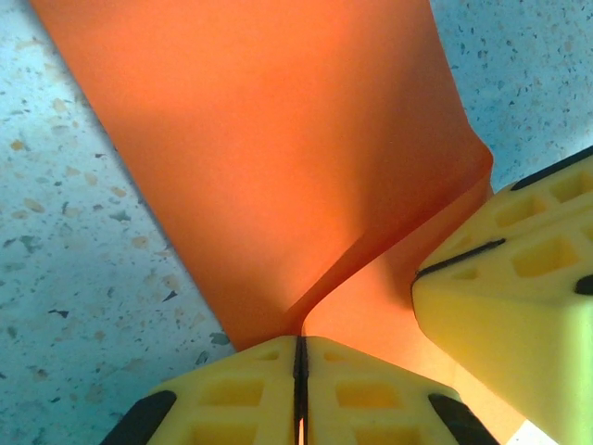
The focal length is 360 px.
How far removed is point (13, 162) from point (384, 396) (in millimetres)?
84

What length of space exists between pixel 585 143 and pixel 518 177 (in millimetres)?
43

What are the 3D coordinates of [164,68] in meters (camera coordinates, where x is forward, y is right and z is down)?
(0.078, -0.029, -0.034)

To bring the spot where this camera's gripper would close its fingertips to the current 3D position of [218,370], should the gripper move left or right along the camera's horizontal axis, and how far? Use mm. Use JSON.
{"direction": "left", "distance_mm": 17}

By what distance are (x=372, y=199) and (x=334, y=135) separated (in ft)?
0.070

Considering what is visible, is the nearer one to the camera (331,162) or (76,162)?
(76,162)

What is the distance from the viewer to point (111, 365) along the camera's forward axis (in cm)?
7.7

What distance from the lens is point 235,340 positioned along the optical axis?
8.8 centimetres

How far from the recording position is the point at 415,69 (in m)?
0.107

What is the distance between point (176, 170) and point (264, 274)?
0.107ft

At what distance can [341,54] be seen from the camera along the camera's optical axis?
96 mm

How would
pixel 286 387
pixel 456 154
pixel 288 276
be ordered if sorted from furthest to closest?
pixel 456 154 → pixel 288 276 → pixel 286 387

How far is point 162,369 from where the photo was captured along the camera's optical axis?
0.082 meters

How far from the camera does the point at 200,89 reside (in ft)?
0.268

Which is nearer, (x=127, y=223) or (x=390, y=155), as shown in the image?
(x=127, y=223)

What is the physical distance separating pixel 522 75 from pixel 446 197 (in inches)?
2.26

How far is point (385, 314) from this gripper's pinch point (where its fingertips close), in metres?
0.028

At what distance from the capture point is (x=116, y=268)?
0.253 ft

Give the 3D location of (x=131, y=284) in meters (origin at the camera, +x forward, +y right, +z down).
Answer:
(0.078, -0.036, 0.014)

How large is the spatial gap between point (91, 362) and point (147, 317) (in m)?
0.014

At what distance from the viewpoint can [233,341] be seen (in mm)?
88

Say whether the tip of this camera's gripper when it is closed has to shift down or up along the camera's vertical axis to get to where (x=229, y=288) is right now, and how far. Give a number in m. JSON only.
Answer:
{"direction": "up", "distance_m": 0.018}

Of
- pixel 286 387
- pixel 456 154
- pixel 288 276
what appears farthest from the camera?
pixel 456 154

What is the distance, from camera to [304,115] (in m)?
0.092

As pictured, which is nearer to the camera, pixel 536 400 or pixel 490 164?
pixel 536 400

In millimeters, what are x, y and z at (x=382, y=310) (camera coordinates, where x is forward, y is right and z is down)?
(103, 25, 25)

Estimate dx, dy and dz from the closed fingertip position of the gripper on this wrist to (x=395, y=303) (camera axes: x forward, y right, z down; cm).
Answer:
(1.2, 2.8, -1.0)
